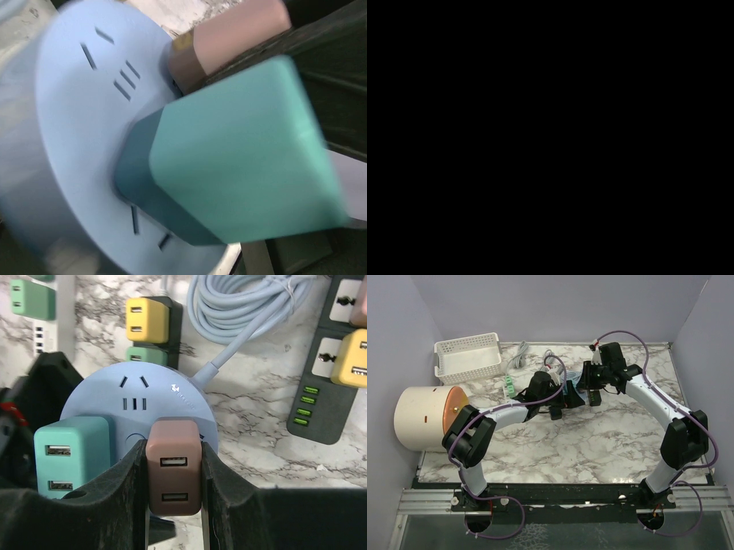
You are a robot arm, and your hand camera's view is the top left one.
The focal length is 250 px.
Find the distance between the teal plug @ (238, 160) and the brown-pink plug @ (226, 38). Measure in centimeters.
6 centimeters
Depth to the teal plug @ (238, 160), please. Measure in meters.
0.05 meters
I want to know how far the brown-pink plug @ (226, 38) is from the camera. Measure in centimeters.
9 centimeters
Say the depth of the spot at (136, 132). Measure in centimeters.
6 centimeters
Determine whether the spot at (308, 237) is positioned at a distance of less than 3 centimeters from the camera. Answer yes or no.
No
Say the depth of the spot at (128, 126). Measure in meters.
0.07 meters
